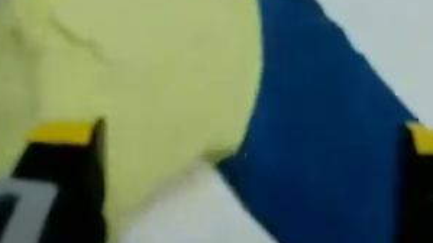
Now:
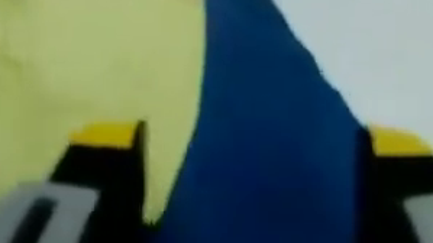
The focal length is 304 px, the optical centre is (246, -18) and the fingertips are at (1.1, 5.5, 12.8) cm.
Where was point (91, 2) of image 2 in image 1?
out of view
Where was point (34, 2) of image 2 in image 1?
out of view
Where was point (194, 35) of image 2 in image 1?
[250, 22]
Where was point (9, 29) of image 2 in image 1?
[69, 16]
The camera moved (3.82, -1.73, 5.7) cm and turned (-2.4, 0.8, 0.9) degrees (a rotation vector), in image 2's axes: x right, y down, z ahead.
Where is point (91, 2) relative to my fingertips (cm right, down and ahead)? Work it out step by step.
Same point in image 1: out of view, so can't triangulate
Depth ≈ 24.2 cm
Right of the camera ≈ -13.6 cm
Down from the camera ≈ 1.8 cm
From the fingertips = (right, down, depth) − fingertips = (-13.6, 1.8, 24.2) − (1.1, 5.5, 12.8) = (-14.7, -3.7, 11.4) cm
Between the fingers? no
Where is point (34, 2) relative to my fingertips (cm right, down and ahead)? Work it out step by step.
Same point in image 1: out of view, so can't triangulate
Depth ≈ 24.3 cm
Right of the camera ≈ -20.7 cm
Down from the camera ≈ 2.0 cm
From the fingertips = (right, down, depth) − fingertips = (-20.7, 2.0, 24.3) − (1.1, 5.5, 12.8) = (-21.8, -3.5, 11.5) cm
Between the fingers? no
